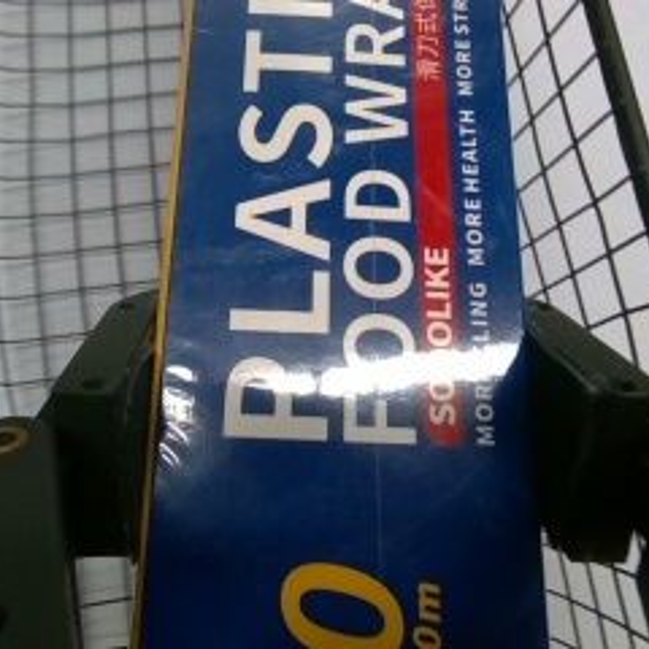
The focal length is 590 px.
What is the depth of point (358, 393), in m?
0.083
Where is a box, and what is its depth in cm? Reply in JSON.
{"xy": [342, 534], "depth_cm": 7.7}
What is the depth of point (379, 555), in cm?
7.7
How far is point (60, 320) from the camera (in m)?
0.194
